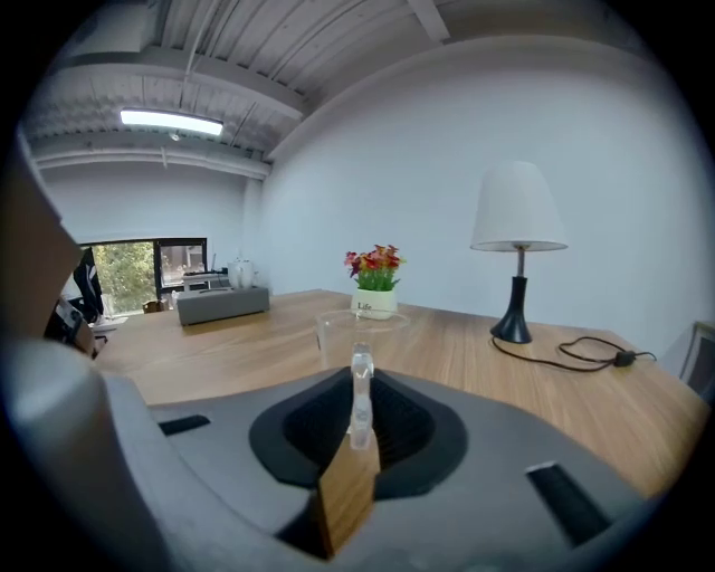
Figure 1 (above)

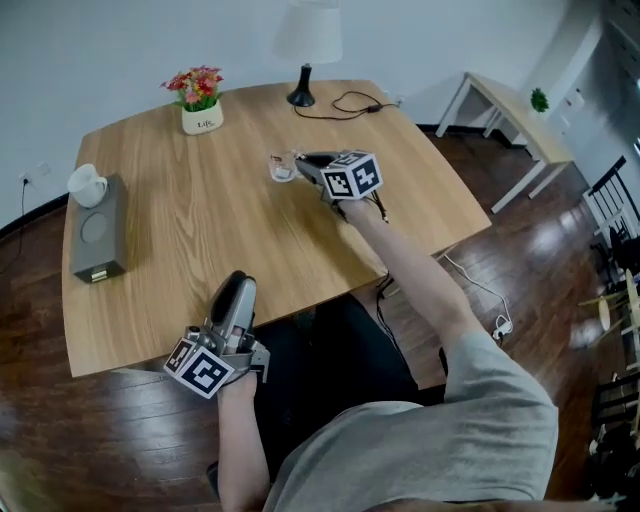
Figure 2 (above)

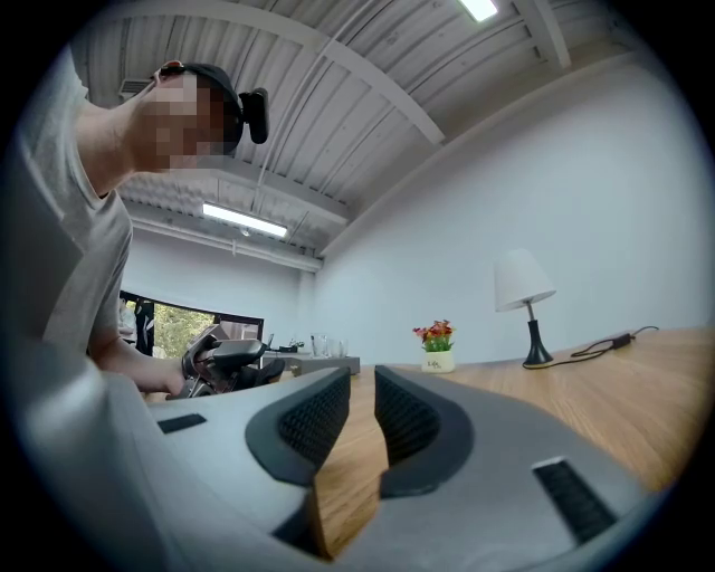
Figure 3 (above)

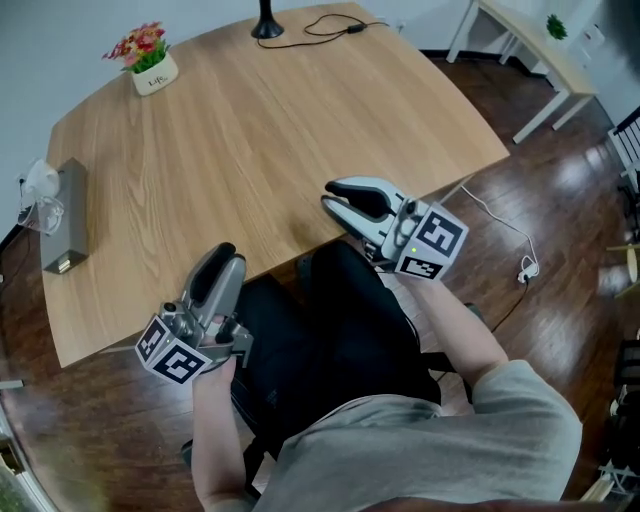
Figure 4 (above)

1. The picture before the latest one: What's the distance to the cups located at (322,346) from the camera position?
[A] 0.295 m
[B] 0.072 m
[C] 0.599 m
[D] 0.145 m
C
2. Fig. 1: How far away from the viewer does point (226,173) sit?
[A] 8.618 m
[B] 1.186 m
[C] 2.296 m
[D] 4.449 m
C
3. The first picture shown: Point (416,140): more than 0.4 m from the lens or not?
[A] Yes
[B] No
A
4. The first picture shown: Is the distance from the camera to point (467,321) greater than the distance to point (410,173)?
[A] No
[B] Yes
A
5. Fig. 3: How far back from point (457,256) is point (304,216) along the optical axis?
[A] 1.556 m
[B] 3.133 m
A
